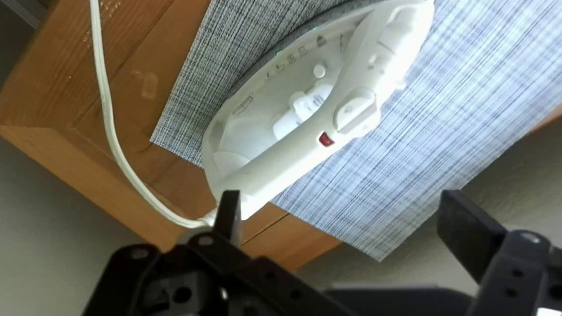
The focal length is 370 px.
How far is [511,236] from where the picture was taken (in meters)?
0.119

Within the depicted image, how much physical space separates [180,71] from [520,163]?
40.5 centimetres

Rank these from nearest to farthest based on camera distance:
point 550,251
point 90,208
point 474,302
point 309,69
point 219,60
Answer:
point 474,302 < point 550,251 < point 309,69 < point 219,60 < point 90,208

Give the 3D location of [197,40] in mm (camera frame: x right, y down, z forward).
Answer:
(-82, -116, 361)

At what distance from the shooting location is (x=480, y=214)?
5.26 inches

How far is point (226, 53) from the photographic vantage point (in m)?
0.366

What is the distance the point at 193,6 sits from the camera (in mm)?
346

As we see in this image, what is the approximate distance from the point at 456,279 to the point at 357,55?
0.961ft

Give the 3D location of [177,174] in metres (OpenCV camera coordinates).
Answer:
(-0.129, 0.021, 0.458)

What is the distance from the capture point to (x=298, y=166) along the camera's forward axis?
11.62 inches

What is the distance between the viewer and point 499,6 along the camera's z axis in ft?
1.060

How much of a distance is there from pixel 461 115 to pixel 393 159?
0.267 ft

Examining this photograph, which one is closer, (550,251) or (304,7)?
(550,251)

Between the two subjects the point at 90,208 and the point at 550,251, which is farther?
the point at 90,208

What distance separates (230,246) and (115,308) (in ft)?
0.119

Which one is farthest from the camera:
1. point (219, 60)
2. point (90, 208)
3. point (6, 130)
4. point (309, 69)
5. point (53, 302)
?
point (90, 208)

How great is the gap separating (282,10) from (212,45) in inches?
3.02

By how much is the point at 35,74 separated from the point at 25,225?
1.239 ft

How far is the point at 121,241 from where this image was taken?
780 mm

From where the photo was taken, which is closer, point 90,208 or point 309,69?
point 309,69

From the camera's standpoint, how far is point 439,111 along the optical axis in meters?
0.383

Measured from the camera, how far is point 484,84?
1.203ft

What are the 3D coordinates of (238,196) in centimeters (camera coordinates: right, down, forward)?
(-1.7, 1.5, 14.6)
